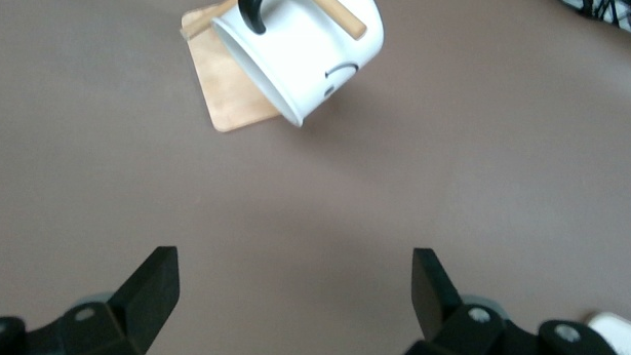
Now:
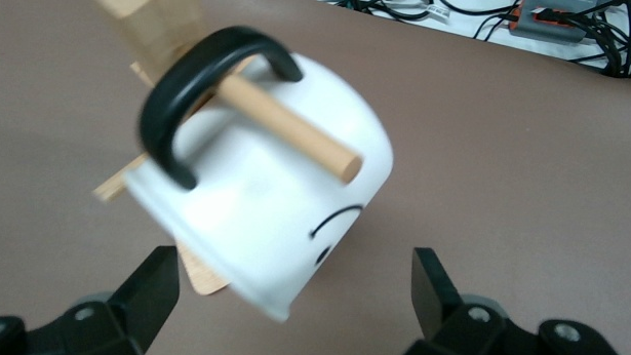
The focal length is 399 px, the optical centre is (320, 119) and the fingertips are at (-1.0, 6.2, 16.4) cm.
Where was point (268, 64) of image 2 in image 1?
out of view
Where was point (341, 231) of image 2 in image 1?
[342, 80]
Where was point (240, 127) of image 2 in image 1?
[293, 1]
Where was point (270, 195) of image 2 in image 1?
[307, 44]
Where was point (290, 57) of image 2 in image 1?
out of view
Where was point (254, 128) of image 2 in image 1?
[302, 3]
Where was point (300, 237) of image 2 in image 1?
[319, 73]
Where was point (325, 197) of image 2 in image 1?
[339, 50]
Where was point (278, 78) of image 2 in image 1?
out of view
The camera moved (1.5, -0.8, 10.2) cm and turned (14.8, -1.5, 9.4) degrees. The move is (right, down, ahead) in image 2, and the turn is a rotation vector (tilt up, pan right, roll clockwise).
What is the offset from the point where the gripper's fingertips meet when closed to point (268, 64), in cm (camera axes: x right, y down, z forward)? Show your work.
Same point in image 1: out of view, so can't triangulate
Estimated depth ≈ 15.2 cm
Right of the camera = (x - centre x) · depth / focal length = (268 - 320) · 15.2 / 399 = -2.0 cm
Down from the camera = (y - centre y) · depth / focal length = (64 - 119) · 15.2 / 399 = -2.1 cm
From the fingertips = (right, down, depth) - fingertips = (-2.0, -2.1, 15.2) - (-1.0, 6.2, 16.4) = (-1.0, -8.3, -1.2) cm
Is that point where the fingertips would close? no
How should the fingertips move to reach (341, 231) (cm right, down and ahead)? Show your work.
Same point in image 1: (342, 80)
Lens distortion: small
With the camera's turn undone = (342, 80) rotated by (-14.8, 1.5, -9.4) degrees = (355, 179)
Disparity in y = 179 - 231 = -52 px
Pixels from centre = 179 - 119 = 60 px
Depth = (focal length · move down - pixels from centre · move ahead) / disparity = (399 · (-0.8) - 60 · 10.2) / (-52) = (-319.2 - 612) / (-52) = -931.2 / (-52) = 17.9 cm
Right of the camera = (x - centre x) · depth / focal length = (341 - 320) · 17.9 / 399 = 0.9 cm
Down from the camera = (y - centre y) · depth / focal length = (231 - 119) · 17.9 / 399 = 5.0 cm
From the fingertips = (right, down, depth) - fingertips = (0.9, 5.0, 17.9) - (-1.0, 6.2, 16.4) = (1.9, -1.2, 1.5) cm
Is that point where the fingertips would close? no
